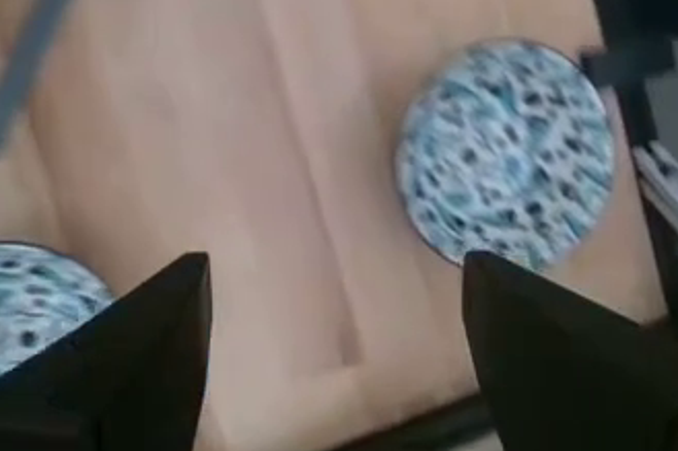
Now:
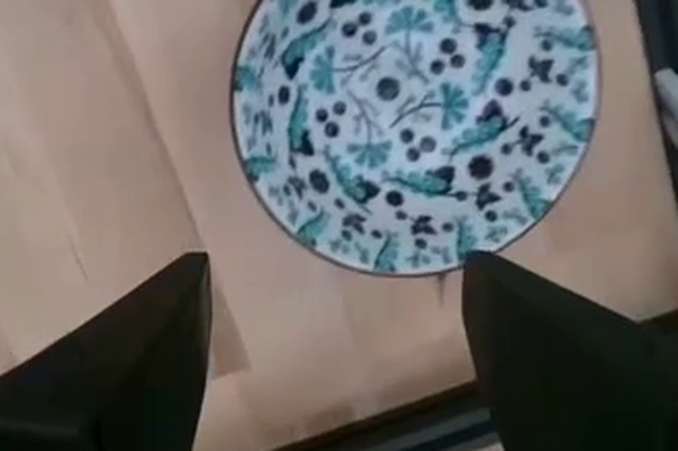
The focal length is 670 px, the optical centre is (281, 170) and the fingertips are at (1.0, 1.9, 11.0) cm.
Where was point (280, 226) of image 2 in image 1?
[426, 242]
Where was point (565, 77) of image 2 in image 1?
[591, 149]
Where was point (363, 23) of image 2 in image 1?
[456, 112]
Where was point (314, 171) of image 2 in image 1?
[427, 210]
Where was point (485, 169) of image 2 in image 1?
[537, 210]
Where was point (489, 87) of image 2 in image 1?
[536, 157]
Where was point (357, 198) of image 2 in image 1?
[455, 229]
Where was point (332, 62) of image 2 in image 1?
[436, 137]
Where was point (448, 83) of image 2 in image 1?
[508, 154]
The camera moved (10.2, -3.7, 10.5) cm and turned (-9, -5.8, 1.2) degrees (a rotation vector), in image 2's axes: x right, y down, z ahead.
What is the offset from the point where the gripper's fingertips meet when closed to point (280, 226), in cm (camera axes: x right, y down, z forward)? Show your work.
Match in image 1: (426, 242)
Lens distortion: small
Corrected for the turn = (426, 242) rotated by (9, 5.8, -1.2) degrees = (499, 133)
Disparity in x = 499 - 280 = 219 px
Pixels from centre = 499 - 281 = 218 px
Depth = (focal length · move right - pixels from centre · move ahead) / disparity = (670 · 10.2 - 218 · 10.5) / 219 = (6834 - 2289) / 219 = 4545 / 219 = 20.8 cm
Right of the camera = (x - centre x) · depth / focal length = (280 - 281) · 20.8 / 670 = 0.0 cm
Down from the camera = (y - centre y) · depth / focal length = (226 - 170) · 20.8 / 670 = 1.7 cm
From the fingertips = (right, down, depth) - fingertips = (0.0, 1.7, 20.8) - (1.0, 1.9, 11.0) = (-1.0, -0.2, 9.8) cm
Between the fingers? no
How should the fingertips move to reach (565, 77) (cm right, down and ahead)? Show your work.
Match in image 1: (591, 149)
Lens distortion: small
Corrected for the turn = (591, 149) rotated by (9, 5.8, -1.2) degrees = (683, 30)
Disparity in x = 683 - 565 = 118 px
Pixels from centre = 683 - 281 = 402 px
Depth = (focal length · move right - pixels from centre · move ahead) / disparity = (670 · 10.2 - 402 · 10.5) / 118 = (6834 - 4221) / 118 = 2613 / 118 = 22.1 cm
Right of the camera = (x - centre x) · depth / focal length = (565 - 281) · 22.1 / 670 = 9.4 cm
Down from the camera = (y - centre y) · depth / focal length = (77 - 170) · 22.1 / 670 = -3.1 cm
From the fingertips = (right, down, depth) - fingertips = (9.4, -3.1, 22.1) - (1.0, 1.9, 11.0) = (8.4, -5.0, 11.1) cm
Between the fingers? no
